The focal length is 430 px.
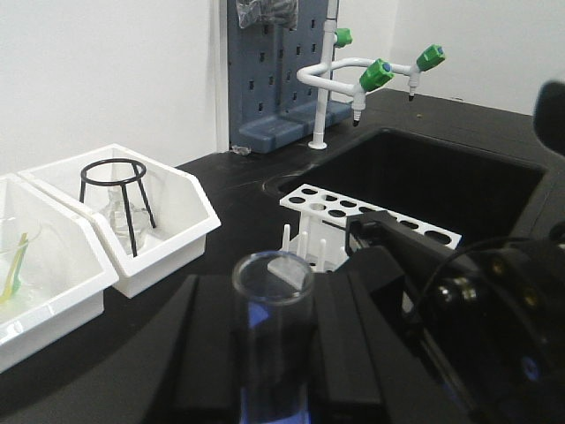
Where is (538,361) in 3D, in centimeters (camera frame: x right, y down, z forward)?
(8.8, 5.5, 14.5)

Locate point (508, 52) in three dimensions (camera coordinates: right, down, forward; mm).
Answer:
(729, -443, 1364)

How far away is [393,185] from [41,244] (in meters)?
0.915

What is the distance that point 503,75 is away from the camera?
1.392 metres

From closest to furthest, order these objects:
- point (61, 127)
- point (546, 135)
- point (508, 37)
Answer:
point (546, 135) → point (61, 127) → point (508, 37)

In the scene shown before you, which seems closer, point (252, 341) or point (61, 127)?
point (252, 341)

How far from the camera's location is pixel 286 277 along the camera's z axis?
101 millimetres

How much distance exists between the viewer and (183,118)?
34.69 inches

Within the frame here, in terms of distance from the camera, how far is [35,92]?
2.098 ft

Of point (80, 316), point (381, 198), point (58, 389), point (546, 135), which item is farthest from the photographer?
point (381, 198)

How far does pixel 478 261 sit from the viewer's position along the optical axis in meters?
0.172

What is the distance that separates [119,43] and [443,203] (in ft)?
2.716

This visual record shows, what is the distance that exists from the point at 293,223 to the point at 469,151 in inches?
22.55

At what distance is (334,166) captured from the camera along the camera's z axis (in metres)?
1.010

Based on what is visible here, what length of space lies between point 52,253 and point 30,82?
0.271 m

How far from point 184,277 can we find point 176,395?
51.8 cm

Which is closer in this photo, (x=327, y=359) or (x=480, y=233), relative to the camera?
(x=327, y=359)

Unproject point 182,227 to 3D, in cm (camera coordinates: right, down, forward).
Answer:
(-13.5, 4.8, 64.3)

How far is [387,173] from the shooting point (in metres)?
1.201

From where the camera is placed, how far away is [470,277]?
0.170 metres

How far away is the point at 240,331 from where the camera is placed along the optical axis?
0.321 feet

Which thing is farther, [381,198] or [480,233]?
[381,198]

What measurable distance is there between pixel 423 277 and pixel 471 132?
1.125 meters
